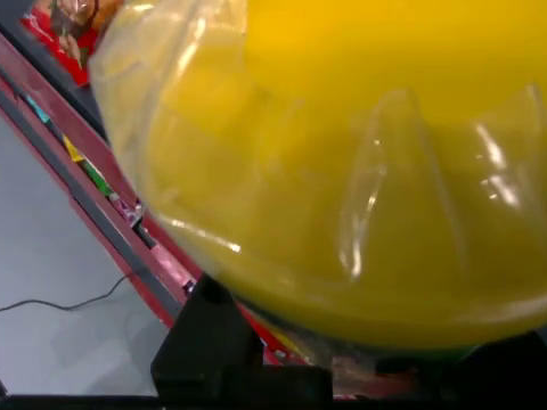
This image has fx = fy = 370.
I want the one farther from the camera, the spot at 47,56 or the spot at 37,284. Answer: The spot at 37,284.
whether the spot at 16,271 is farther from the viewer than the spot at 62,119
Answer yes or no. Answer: Yes.
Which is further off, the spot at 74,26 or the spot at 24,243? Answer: The spot at 24,243.
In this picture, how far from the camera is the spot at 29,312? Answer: 1.23m.
